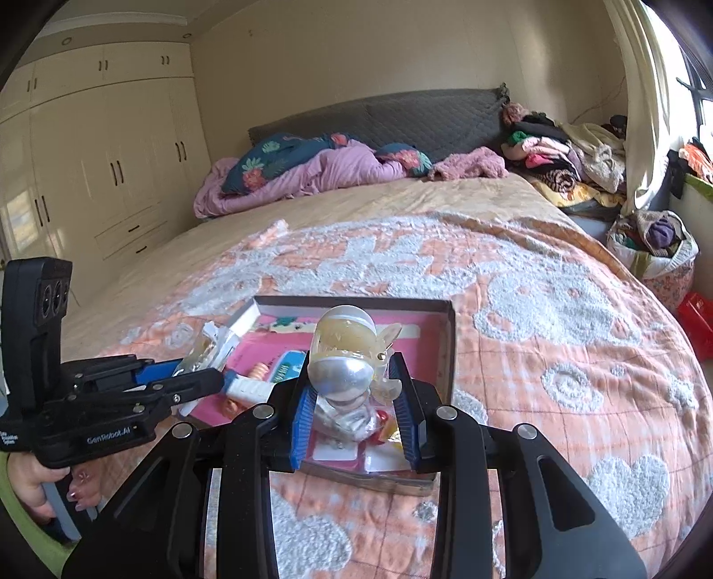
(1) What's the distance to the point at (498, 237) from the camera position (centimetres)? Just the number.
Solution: 56.1
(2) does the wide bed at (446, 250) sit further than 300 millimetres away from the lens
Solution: Yep
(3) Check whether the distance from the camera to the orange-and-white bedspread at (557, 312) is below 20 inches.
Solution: Yep
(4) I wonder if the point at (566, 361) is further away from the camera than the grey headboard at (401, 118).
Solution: Nope
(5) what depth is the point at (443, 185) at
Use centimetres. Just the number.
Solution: 114.6
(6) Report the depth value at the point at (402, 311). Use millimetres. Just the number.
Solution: 352
